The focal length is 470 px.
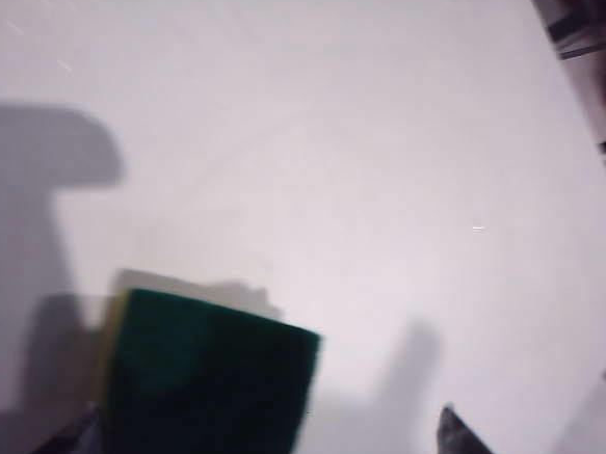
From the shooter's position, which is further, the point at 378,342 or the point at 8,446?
the point at 378,342

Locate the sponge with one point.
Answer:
[208, 392]

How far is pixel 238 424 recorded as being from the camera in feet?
0.475

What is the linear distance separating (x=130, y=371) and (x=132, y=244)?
5.0 cm

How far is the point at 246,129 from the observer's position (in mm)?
209

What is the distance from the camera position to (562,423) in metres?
0.292

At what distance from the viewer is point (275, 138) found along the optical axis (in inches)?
8.56

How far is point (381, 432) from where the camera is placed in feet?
0.686

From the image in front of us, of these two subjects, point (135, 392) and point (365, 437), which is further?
point (365, 437)

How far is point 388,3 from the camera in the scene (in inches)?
11.75

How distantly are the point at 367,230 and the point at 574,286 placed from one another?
0.206 m

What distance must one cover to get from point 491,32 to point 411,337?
0.267 meters

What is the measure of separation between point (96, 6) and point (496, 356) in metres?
0.264

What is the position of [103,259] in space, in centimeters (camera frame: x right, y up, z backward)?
(-6.7, -1.1, -16.1)

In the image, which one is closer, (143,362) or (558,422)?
(143,362)

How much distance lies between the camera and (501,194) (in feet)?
1.056

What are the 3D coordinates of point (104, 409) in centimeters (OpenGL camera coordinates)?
(-5.3, -4.9, -12.8)

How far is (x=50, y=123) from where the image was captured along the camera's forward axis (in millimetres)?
162
